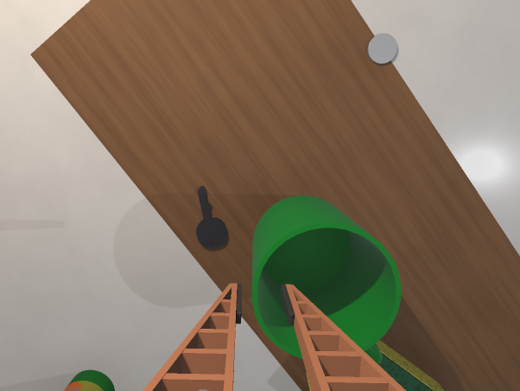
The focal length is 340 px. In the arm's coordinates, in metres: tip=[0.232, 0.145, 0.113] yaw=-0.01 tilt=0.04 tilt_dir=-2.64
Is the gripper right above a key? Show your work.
Key: pixel (209, 225)
Spot straight below the gripper: (257, 219)
Gap right in the picture ~ -0.042 m
Gap up in the picture ~ -0.005 m
Picture right, in the arm's axes = (cos(yaw), sin(yaw)) = (cos(-0.01), sin(-0.01)) = (1.000, -0.010)
Picture up, in the arm's axes = (-sin(yaw), cos(yaw)) = (0.010, 1.000)
Move = gap right * picture right + gap up * picture up = -0.042 * (1.000, -0.010) + (-0.005) * (0.010, 1.000) = (-0.042, -0.005) m
Target = tip + move = (0.232, 0.145) + (-0.042, -0.005) = (0.190, 0.140) m
Length of the move = sqrt((-0.042)**2 + (-0.005)**2) = 0.042 m
Lined up (within 0.02 m)? 0.042 >= 0.02, so no
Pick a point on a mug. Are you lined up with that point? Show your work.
Mug: pixel (322, 272)
Spot straight below the gripper: (257, 219)
Gap right in the picture ~ 0.058 m
Gap up in the picture ~ -0.045 m
Picture right, in the arm's axes = (cos(yaw), sin(yaw)) = (cos(-0.01), sin(-0.01)) = (1.000, -0.010)
Picture up, in the arm's axes = (-sin(yaw), cos(yaw)) = (0.010, 1.000)
Move = gap right * picture right + gap up * picture up = 0.058 * (1.000, -0.010) + (-0.045) * (0.010, 1.000) = (0.058, -0.046) m
Target = tip + move = (0.232, 0.145) + (0.058, -0.046) = (0.290, 0.099) m
Length of the move = sqrt(0.058**2 + (-0.046)**2) = 0.074 m
Lined up (within 0.02 m)? 0.074 >= 0.02, so no
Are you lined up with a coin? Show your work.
Coin: pixel (382, 48)
Spot straight below the gripper: (257, 219)
Gap right in the picture ~ 0.095 m
Gap up in the picture ~ 0.141 m
Picture right, in the arm's axes = (cos(yaw), sin(yaw)) = (cos(-0.01), sin(-0.01)) = (1.000, -0.010)
Picture up, in the arm's axes = (-sin(yaw), cos(yaw)) = (0.010, 1.000)
Move = gap right * picture right + gap up * picture up = 0.095 * (1.000, -0.010) + 0.141 * (0.010, 1.000) = (0.096, 0.140) m
Target = tip + move = (0.232, 0.145) + (0.096, 0.140) = (0.328, 0.285) m
Length of the move = sqrt(0.096**2 + 0.140**2) = 0.170 m
Lined up (within 0.02 m)? 0.170 >= 0.02, so no
